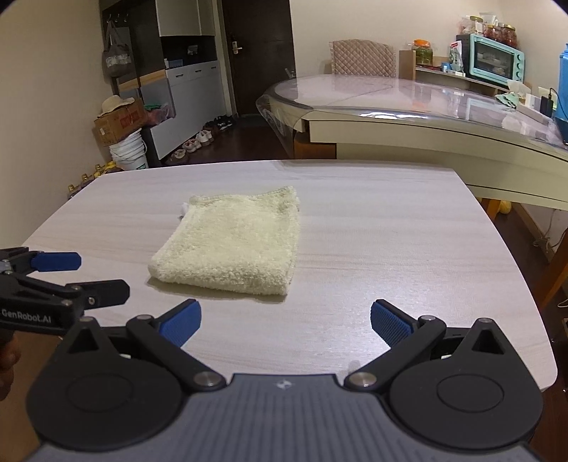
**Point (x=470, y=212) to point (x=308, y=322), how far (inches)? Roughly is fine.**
10 inches.

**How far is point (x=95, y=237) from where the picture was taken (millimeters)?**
328 millimeters.

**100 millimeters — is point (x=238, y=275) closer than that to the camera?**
No.

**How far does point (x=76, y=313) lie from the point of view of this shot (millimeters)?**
113 millimeters.

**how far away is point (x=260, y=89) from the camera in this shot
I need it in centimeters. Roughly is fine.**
303 centimeters.

